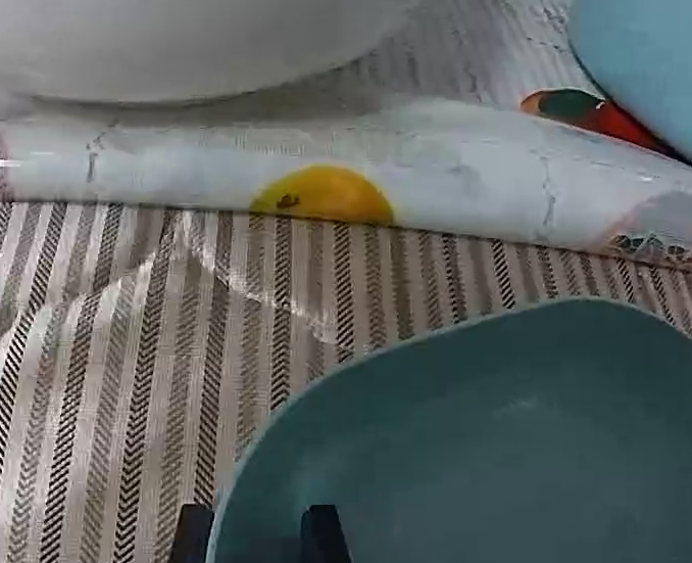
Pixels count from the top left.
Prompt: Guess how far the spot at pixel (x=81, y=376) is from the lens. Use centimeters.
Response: 13.5 centimeters

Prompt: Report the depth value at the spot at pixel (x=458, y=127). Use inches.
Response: 7.2 inches

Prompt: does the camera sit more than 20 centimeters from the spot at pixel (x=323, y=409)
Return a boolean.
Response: false

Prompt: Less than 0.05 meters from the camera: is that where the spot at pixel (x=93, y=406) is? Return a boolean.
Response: false

